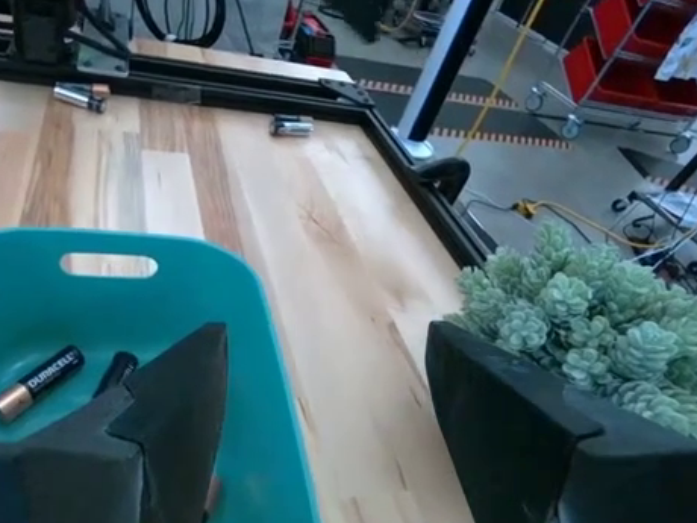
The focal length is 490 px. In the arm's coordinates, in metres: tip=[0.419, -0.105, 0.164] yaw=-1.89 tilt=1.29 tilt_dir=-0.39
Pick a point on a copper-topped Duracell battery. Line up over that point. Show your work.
Copper-topped Duracell battery: pixel (56, 369)
Going straight down, the gripper lands: below the image
Gap right in the image ≈ -0.092 m
Gap up in the image ≈ 0.091 m
Image right, in the arm's axes = (cos(yaw), sin(yaw)) = (cos(-1.89), sin(-1.89)) = (-0.314, -0.949)
Image up, in the arm's axes = (-sin(yaw), cos(yaw)) = (0.949, -0.314)
Move = gap right × image right + gap up × image up = -0.092 × (-0.314, -0.949) + 0.091 × (0.949, -0.314) = (0.115, 0.059) m
Target = tip + move = (0.419, -0.105) + (0.115, 0.059) = (0.534, -0.046) m
Distance to move = √(0.115² + 0.059²) = 0.129 m
Lined up already (within 0.02 m)? 0.129 ≥ 0.02, so no
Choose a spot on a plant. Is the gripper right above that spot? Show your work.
Plant: pixel (571, 308)
Going straight down, the gripper lands: below the image
Gap right in the image ≈ 0.131 m
Gap up in the image ≈ 0.082 m
Image right, in the arm's axes = (cos(yaw), sin(yaw)) = (cos(-1.89), sin(-1.89)) = (-0.314, -0.949)
Image up, in the arm's axes = (-sin(yaw), cos(yaw)) = (0.949, -0.314)
Move = gap right × image right + gap up × image up = 0.131 × (-0.314, -0.949) + 0.082 × (0.949, -0.314) = (0.037, -0.150) m
Target = tip + move = (0.419, -0.105) + (0.037, -0.150) = (0.456, -0.255) m
Distance to move = √(0.037² + (-0.150)²) = 0.154 m
Lined up (within 0.02 m)? 0.154 ≥ 0.02, so no
